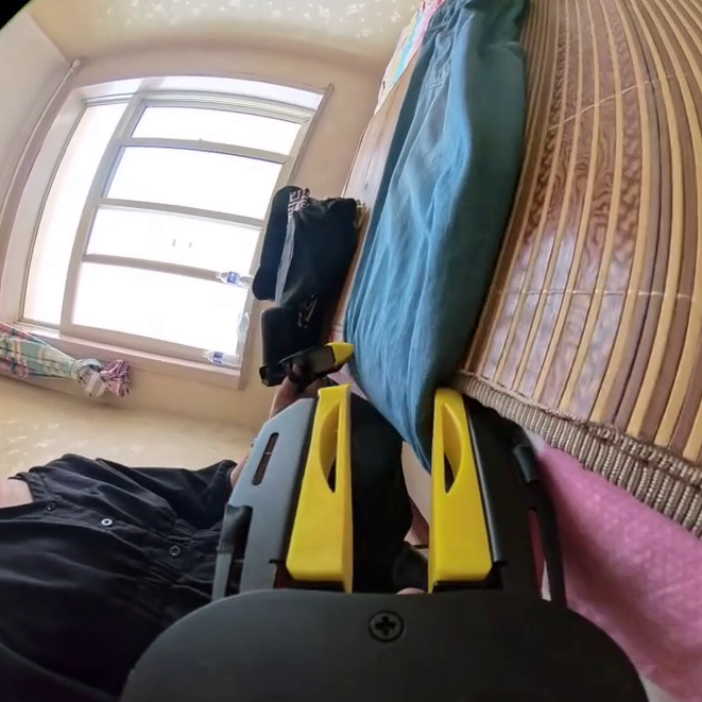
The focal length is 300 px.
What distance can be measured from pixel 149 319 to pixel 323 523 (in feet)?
8.13

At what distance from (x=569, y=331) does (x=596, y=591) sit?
10.3 centimetres

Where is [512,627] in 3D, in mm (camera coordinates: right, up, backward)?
(28, -48, -32)

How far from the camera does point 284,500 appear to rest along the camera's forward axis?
7.1cm

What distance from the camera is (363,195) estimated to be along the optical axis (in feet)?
2.60

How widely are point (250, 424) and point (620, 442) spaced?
2188 millimetres

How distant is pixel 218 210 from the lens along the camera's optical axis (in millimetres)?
1985

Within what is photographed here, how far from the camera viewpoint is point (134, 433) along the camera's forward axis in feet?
5.08

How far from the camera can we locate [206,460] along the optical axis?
150.8cm

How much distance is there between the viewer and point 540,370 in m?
0.11

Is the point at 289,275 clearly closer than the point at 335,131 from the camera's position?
Yes

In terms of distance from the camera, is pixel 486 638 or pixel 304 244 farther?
pixel 304 244

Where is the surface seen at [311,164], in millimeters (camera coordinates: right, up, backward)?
(-292, 1278, -1847)

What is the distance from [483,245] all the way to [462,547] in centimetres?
15.6

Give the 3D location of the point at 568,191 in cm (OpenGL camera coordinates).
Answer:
(10.4, 8.4, -11.2)

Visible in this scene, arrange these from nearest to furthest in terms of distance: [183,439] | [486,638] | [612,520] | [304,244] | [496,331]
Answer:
[486,638], [612,520], [496,331], [304,244], [183,439]

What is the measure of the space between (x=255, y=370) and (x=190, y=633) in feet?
6.75

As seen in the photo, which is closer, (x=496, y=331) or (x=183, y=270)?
(x=496, y=331)

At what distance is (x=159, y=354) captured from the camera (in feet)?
6.54

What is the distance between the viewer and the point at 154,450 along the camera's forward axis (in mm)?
1455

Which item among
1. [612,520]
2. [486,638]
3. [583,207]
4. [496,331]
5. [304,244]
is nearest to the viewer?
[486,638]

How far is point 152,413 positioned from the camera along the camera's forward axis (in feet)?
6.07

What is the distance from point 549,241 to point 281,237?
0.83m
